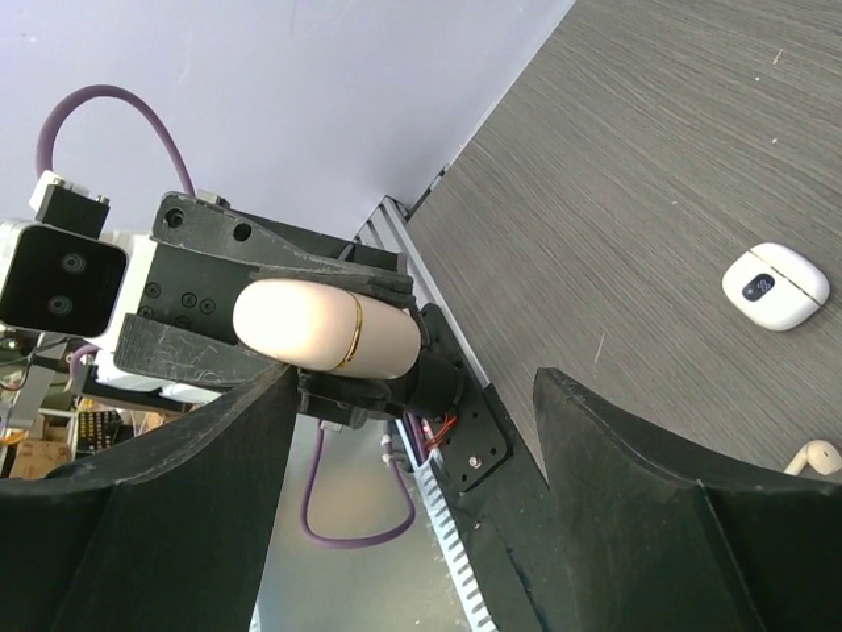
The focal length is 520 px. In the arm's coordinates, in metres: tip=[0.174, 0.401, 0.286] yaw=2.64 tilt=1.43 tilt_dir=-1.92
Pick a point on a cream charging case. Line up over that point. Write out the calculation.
Cream charging case: at (772, 283)
Going straight down, the gripper lands at: (413, 377)
Offset right in the picture ≈ 0.056 m
Offset up in the picture ≈ 0.105 m
Picture right, in the arm's axes = (cos(yaw), sin(yaw)) = (cos(2.64), sin(2.64)) = (-0.877, 0.481)
Picture up, in the arm's axes = (-sin(yaw), cos(yaw)) = (-0.481, -0.877)
Move = offset right * picture right + offset up * picture up = 0.056 * (-0.877, 0.481) + 0.105 * (-0.481, -0.877) = (-0.100, -0.065) m
New position = tip + move = (0.174, 0.401) + (-0.100, -0.065) = (0.074, 0.336) m
Length of the move = sqrt((-0.100)^2 + (-0.065)^2) = 0.119 m
Lined up already (within 0.02 m)? 0.119 >= 0.02, so no
